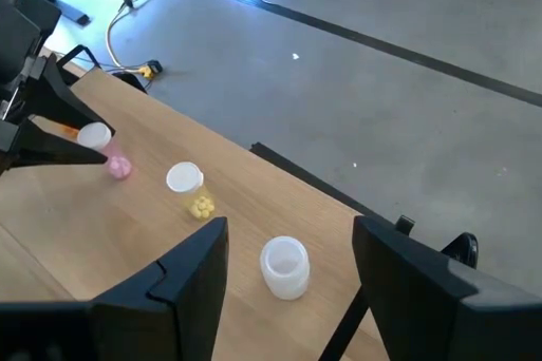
Prompt: With pixel x increasing to the right, is the image centre's x minus the pink bottle at [95, 138]'s x-coordinate positive or negative? Answer in JSON.
Response: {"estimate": "positive"}

Prompt: Camera's view: is rightward or leftward the way to push the pink bottle at [95, 138] so it ends up touching the placed bottle at [185, 177]? Answer in JSON.
Response: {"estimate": "rightward"}

